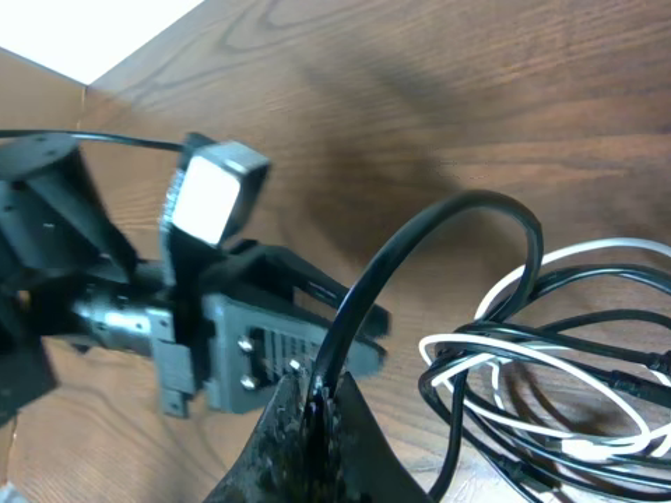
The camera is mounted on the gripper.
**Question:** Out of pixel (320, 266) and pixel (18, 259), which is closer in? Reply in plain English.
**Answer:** Looking at pixel (320, 266) and pixel (18, 259), the camera sits closer to pixel (18, 259).

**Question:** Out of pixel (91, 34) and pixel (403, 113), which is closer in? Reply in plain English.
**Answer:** Looking at pixel (91, 34) and pixel (403, 113), the camera sits closer to pixel (403, 113).

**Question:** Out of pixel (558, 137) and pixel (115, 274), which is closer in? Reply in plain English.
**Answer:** Looking at pixel (558, 137) and pixel (115, 274), the camera sits closer to pixel (115, 274).

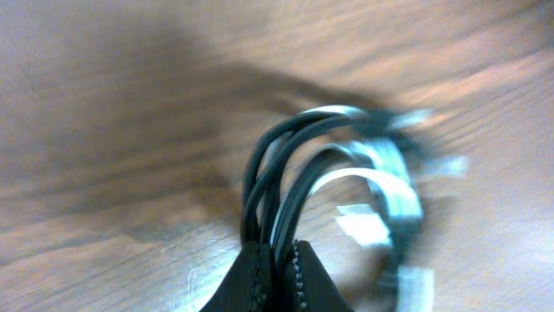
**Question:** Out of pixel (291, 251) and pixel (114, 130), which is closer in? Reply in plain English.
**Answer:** Looking at pixel (291, 251) and pixel (114, 130), the camera sits closer to pixel (291, 251).

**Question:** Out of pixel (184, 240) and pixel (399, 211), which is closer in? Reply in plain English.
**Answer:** Looking at pixel (184, 240) and pixel (399, 211), the camera sits closer to pixel (184, 240).

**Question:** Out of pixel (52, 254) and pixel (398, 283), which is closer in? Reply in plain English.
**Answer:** Looking at pixel (52, 254) and pixel (398, 283), the camera sits closer to pixel (52, 254).

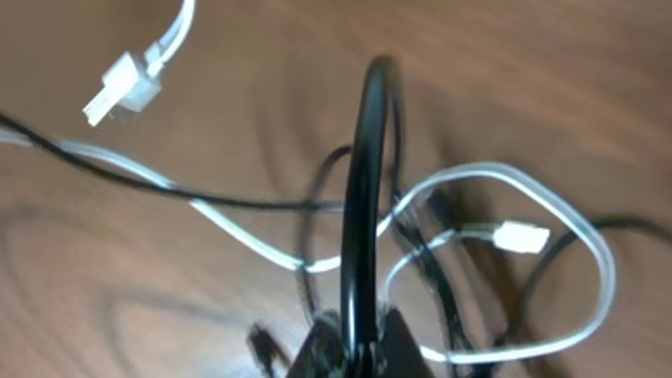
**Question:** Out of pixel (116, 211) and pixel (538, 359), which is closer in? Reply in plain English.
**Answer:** Looking at pixel (116, 211) and pixel (538, 359), the camera sits closer to pixel (538, 359).

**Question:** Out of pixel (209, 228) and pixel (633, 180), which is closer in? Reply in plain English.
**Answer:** Looking at pixel (209, 228) and pixel (633, 180), the camera sits closer to pixel (633, 180).

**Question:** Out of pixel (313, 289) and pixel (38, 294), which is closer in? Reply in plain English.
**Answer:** Looking at pixel (313, 289) and pixel (38, 294), the camera sits closer to pixel (313, 289).

